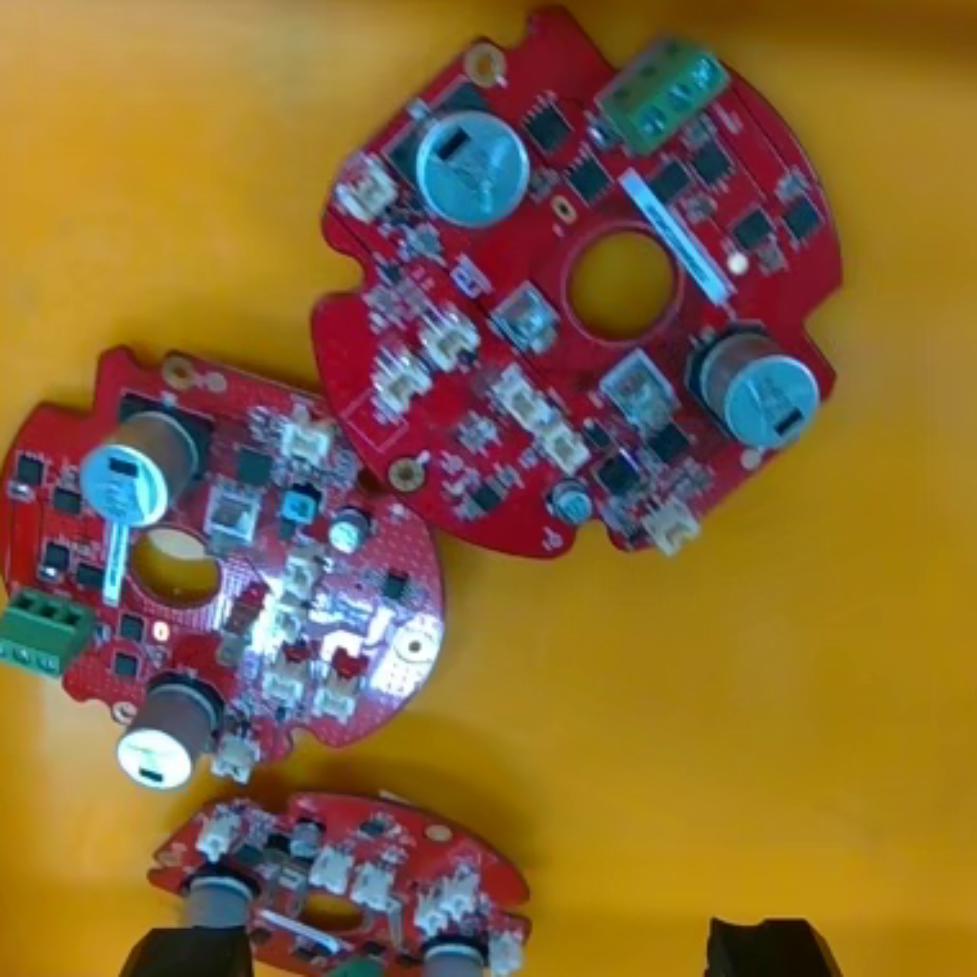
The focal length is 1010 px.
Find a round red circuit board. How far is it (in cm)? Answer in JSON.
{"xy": [479, 381], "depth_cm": 17.6}
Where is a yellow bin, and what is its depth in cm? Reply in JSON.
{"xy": [137, 16], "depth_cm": 15.8}
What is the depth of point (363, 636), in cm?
20.4
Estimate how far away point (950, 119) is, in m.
0.168
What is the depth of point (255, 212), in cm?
17.3
